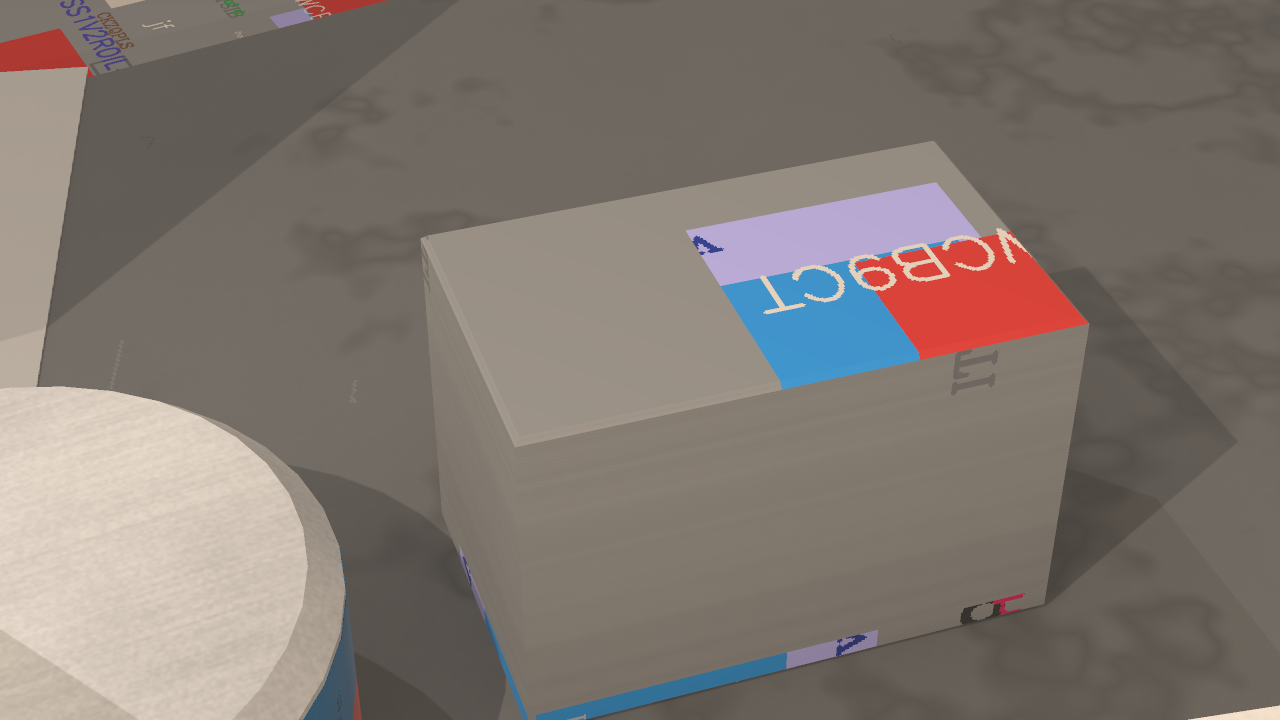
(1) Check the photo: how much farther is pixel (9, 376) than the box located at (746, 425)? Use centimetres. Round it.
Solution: About 8 cm
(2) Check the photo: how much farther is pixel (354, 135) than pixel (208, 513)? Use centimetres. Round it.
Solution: About 14 cm
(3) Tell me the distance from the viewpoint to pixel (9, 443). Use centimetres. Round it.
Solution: About 27 cm
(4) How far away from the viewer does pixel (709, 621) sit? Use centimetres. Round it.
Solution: About 27 cm
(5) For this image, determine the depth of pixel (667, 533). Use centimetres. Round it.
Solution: About 26 cm
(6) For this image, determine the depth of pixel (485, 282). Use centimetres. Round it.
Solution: About 27 cm
